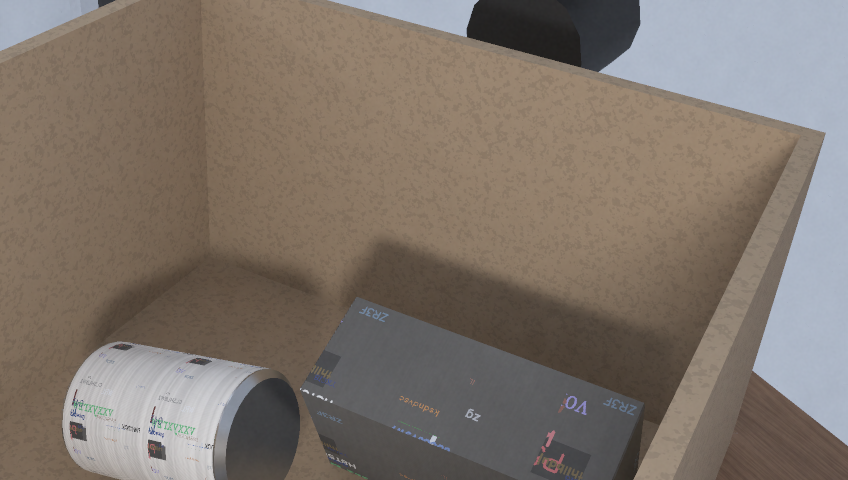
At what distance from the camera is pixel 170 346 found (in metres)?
0.723

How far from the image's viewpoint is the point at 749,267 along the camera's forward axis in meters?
0.457

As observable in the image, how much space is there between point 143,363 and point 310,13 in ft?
0.773

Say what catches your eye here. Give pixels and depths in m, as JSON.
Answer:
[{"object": "can", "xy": [178, 416], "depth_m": 0.553}]

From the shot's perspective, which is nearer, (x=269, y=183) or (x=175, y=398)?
(x=175, y=398)

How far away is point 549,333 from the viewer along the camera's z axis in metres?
0.700

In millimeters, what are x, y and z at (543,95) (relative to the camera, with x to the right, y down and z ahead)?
(68, -82, 623)

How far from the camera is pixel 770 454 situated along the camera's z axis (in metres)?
0.684

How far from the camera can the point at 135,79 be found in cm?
66.9

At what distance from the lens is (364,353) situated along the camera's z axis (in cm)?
58.2

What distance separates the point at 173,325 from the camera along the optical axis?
0.742 m

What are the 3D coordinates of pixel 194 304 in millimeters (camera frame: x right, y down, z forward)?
(-160, 45, 763)

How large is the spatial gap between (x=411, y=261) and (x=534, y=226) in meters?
0.098

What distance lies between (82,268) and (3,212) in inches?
3.42

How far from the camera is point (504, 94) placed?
0.634m

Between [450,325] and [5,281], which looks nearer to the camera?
[5,281]

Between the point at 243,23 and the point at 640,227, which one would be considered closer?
the point at 640,227

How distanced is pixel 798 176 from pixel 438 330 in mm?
198
